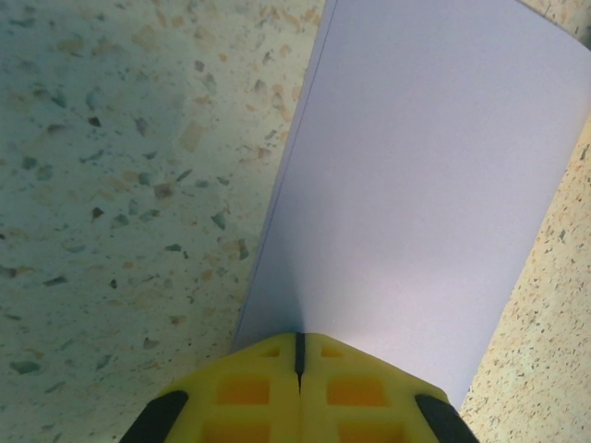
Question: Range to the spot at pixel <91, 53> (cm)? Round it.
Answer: About 6 cm from the camera.

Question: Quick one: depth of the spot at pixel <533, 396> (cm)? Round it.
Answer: Depth: 18 cm.

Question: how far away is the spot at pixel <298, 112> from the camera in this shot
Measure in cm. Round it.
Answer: 7 cm from the camera.

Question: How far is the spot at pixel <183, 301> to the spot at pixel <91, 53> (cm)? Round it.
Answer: 5 cm or so.

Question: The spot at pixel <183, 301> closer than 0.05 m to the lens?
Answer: no

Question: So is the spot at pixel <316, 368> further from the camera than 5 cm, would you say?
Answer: yes

